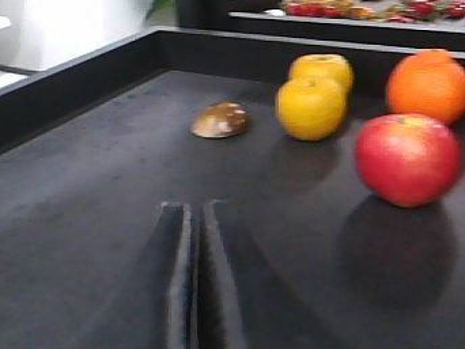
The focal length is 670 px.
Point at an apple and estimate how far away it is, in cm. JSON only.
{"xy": [407, 154], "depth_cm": 62.5}
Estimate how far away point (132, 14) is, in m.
2.877
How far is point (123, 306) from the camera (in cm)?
8.4
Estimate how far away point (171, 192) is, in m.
0.737
